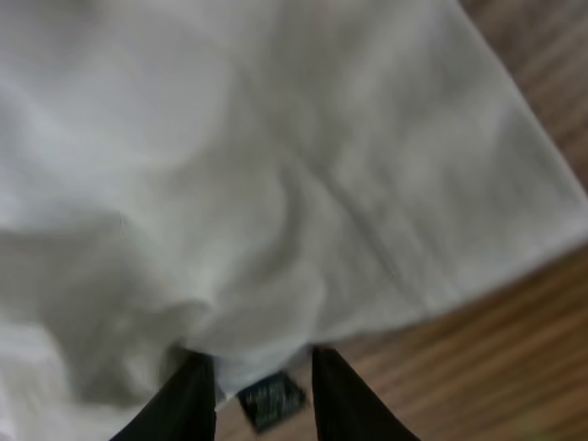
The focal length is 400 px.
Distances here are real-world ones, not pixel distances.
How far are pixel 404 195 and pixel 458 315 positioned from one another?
0.123ft

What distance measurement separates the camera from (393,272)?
0.285 feet

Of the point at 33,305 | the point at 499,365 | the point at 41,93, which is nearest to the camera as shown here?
the point at 41,93

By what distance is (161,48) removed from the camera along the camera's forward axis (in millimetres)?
60

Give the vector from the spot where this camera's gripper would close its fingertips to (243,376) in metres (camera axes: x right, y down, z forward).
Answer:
(-0.008, 0.005, 0.005)

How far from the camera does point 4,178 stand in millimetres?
69

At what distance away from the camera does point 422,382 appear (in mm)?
110

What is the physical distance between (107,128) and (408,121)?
5.2 centimetres

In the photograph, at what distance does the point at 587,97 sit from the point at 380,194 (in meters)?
0.038

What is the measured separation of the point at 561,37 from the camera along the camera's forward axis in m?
0.064

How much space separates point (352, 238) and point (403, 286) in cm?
1.8

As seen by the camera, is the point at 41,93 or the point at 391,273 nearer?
the point at 41,93

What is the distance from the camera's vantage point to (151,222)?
0.077 m

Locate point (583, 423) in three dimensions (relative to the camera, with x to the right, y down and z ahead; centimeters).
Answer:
(8.9, 6.3, 12.7)

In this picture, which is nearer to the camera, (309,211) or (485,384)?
(309,211)

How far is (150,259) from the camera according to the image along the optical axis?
81 mm

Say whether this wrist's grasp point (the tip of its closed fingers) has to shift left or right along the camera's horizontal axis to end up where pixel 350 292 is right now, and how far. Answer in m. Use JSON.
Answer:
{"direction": "right", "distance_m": 0.018}

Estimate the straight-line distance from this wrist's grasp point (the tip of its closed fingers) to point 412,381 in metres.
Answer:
0.041

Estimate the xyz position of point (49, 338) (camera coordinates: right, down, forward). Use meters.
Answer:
(-0.055, 0.027, 0.086)

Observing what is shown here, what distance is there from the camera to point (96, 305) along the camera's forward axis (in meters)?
0.086

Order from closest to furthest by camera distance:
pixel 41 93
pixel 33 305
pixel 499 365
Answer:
1. pixel 41 93
2. pixel 33 305
3. pixel 499 365

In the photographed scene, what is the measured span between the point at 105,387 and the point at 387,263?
75mm

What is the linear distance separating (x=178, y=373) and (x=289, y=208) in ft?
0.125

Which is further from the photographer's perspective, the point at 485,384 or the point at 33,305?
the point at 485,384

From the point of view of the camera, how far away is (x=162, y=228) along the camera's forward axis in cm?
7.8

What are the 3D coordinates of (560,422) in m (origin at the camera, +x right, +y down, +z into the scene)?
(0.082, 0.062, 0.126)

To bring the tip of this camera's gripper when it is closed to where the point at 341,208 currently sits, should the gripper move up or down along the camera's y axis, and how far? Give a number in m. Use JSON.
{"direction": "up", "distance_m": 0.037}
